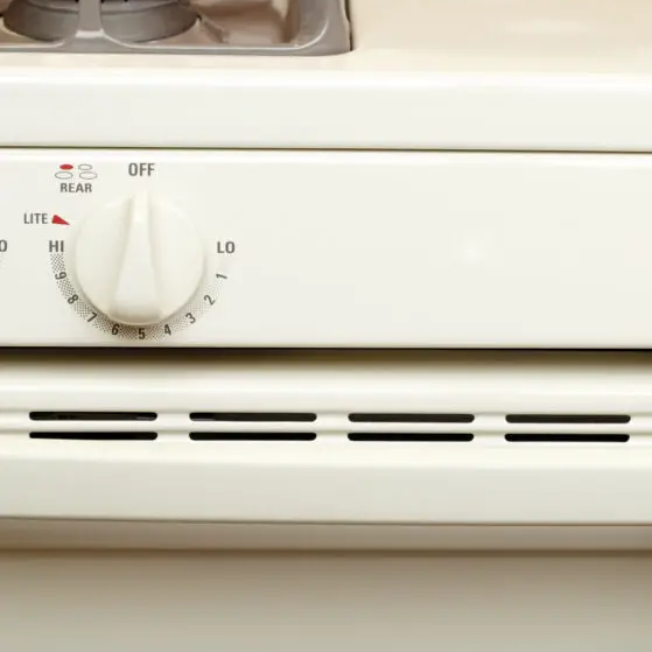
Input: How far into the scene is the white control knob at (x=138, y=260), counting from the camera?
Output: 819 millimeters
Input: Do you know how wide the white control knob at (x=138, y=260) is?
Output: 45 millimeters
